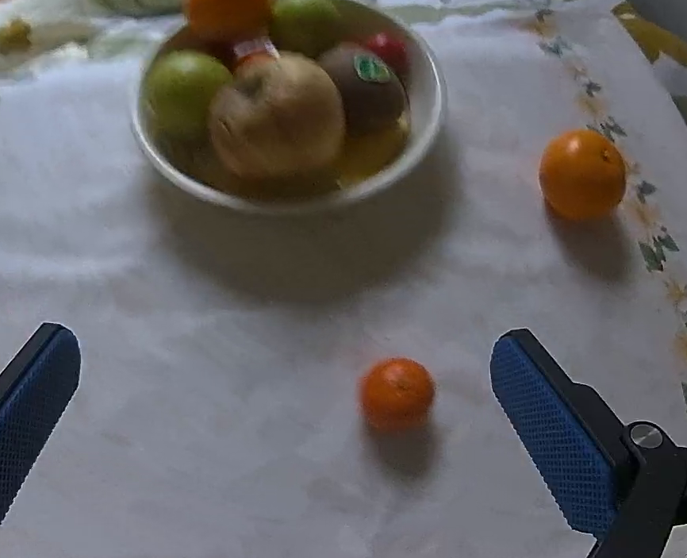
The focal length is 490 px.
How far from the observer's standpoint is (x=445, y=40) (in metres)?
0.361

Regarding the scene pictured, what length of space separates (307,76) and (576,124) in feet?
0.703

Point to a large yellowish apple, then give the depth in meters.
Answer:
(276, 117), 0.221 meters

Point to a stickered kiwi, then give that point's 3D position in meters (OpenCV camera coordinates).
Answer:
(366,86), at (0.014, -0.109, 0.265)

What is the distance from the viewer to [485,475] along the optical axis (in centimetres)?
22.7

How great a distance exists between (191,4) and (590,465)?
0.319 m

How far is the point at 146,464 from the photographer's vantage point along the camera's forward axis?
0.218 m

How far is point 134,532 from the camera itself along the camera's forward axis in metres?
0.203

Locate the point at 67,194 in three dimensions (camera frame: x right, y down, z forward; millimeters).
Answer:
(-176, -49, 275)

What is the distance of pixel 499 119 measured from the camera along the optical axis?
0.319 metres

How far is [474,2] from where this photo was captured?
2.170 ft

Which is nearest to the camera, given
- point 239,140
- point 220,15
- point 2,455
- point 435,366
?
point 2,455

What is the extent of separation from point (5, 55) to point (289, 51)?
0.558 metres

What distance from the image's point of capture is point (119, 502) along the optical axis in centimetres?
20.9

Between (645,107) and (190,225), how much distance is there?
360 mm

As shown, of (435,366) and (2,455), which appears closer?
(2,455)

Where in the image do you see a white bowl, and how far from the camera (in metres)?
(423,149), 0.262 metres

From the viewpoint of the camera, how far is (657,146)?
1.040ft

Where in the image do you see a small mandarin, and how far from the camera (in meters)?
(395,393), 0.214 meters

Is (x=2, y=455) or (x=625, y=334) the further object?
(x=625, y=334)

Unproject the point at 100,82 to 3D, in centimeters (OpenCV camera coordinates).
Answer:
(-18.4, -14.4, 31.6)
